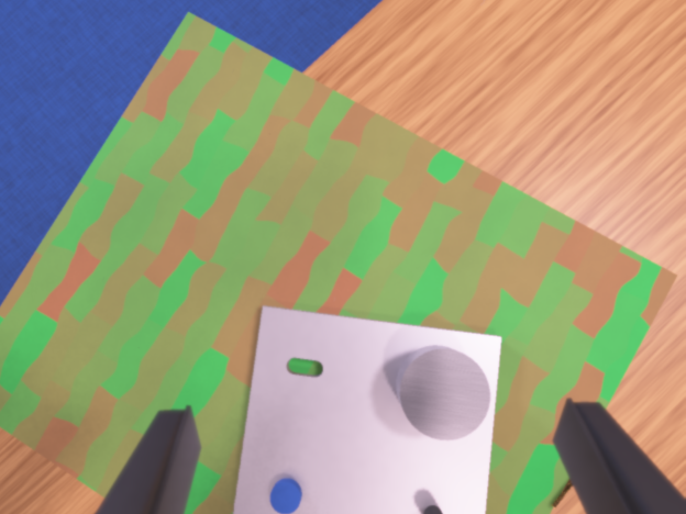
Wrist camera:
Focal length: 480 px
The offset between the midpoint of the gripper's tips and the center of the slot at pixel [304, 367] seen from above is 40 millimetres.
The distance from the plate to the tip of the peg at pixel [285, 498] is 7 millimetres.
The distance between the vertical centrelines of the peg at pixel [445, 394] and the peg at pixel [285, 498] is 113 millimetres.
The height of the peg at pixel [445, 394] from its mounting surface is 29 millimetres.
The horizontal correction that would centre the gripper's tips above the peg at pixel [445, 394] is 46 millimetres.
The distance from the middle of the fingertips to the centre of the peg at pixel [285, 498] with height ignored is 97 millimetres.
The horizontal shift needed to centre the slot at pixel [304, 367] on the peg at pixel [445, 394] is 82 millimetres.
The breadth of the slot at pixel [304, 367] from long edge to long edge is 11 millimetres.
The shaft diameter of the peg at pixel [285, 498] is 19 millimetres.
